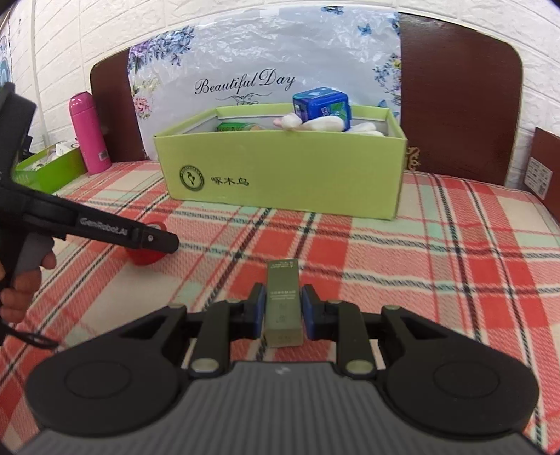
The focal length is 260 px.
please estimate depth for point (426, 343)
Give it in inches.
It's 2.4in away.

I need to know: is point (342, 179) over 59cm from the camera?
No.

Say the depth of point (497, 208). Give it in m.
Roughly 0.248m.

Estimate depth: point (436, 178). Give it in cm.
The camera is 31.9cm from point (436, 178).

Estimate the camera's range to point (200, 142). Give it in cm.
Its depth is about 25.8cm.

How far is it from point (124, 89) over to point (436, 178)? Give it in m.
Somewhere around 0.588m.

